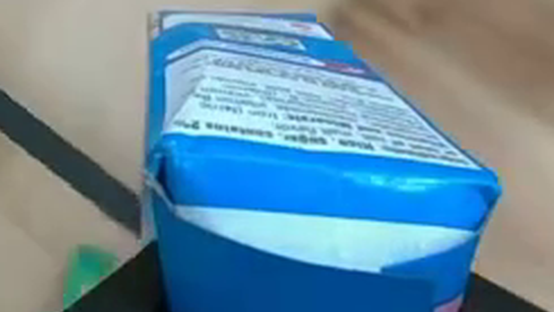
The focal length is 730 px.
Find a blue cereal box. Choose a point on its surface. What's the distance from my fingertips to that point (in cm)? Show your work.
Where the fingertips would meet: at (289, 266), depth ≈ 10.9 cm
Blue cereal box: at (322, 200), depth ≈ 7.2 cm
Ahead = object depth − fingertip depth = 7.2 − 10.9 = -3.7 cm
Right of the fingertips ≈ 0.0 cm
Down from the fingertips ≈ -1.3 cm
Straight-line distance = √(ahead² + right² + down²) = √((-3.7)² + 0.0² + (-1.3)²) = 3.9 cm
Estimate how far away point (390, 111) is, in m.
0.092
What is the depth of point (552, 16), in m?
0.376
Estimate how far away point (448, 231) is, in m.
0.074
